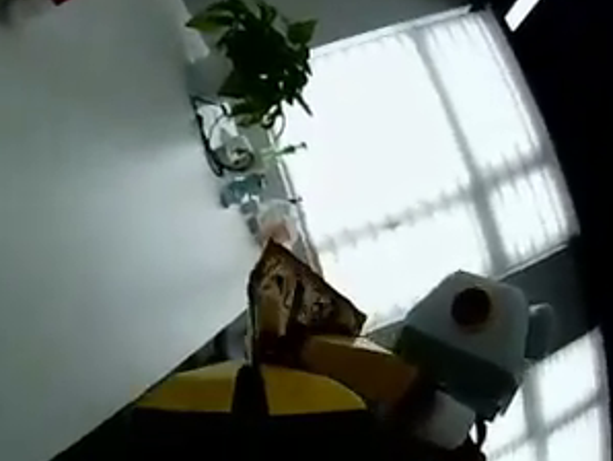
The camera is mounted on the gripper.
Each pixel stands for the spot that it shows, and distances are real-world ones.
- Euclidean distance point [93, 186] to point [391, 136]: 234 cm
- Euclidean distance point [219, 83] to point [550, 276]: 249 cm
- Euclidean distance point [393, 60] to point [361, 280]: 136 cm
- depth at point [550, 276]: 257 cm
